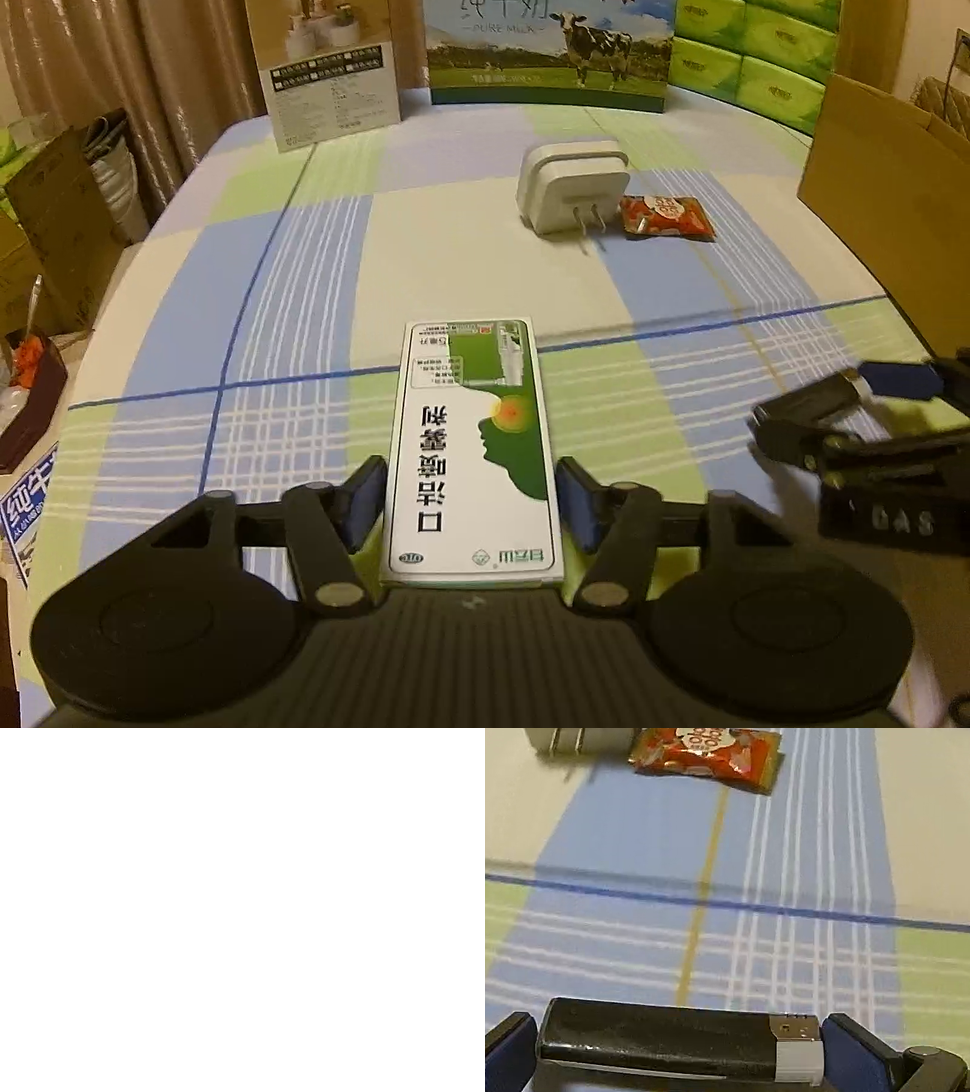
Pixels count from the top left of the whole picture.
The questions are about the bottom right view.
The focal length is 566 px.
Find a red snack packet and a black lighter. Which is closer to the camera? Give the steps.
Red snack packet: at (708, 749), depth ~ 26.0 cm
Black lighter: at (682, 1038), depth ~ 14.4 cm
Comparison: 14.4 < 26.0
Answer: black lighter
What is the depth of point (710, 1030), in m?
0.145
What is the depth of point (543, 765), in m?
0.281
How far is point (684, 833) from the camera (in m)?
0.241
